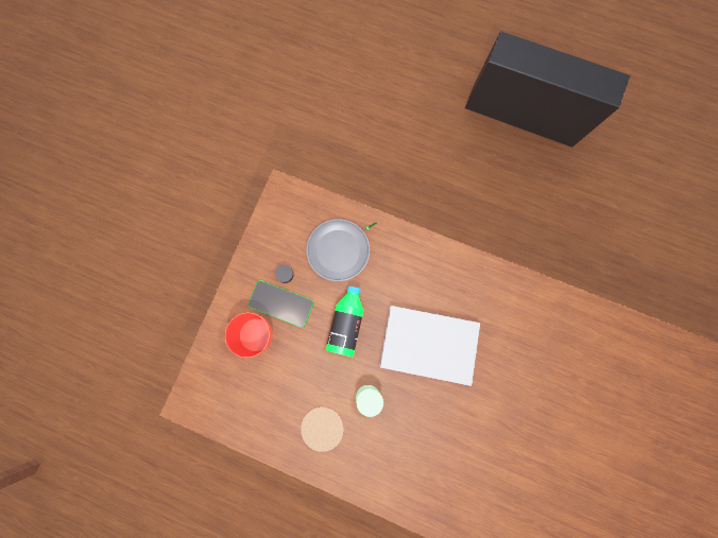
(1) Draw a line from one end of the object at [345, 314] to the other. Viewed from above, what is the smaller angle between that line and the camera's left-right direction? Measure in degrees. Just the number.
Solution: 77
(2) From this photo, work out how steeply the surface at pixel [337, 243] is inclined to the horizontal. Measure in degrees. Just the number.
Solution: 0
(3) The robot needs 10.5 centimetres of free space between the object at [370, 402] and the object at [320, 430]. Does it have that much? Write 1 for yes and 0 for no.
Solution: 0
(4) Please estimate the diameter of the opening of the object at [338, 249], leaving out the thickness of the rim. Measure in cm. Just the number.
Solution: 14.9
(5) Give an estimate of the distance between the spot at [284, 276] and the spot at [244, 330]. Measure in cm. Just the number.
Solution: 16.2
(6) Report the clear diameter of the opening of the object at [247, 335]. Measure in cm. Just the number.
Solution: 9.6
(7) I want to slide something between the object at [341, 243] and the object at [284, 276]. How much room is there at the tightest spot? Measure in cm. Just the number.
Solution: 4.5
